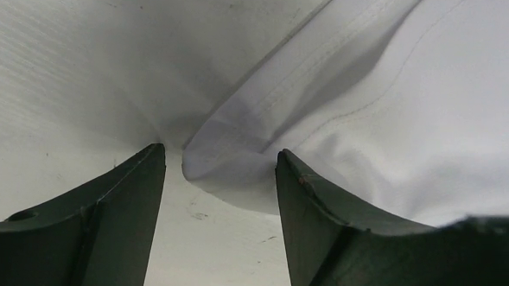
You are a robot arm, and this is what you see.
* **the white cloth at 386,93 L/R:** right
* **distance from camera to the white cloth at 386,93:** 5.6 inches
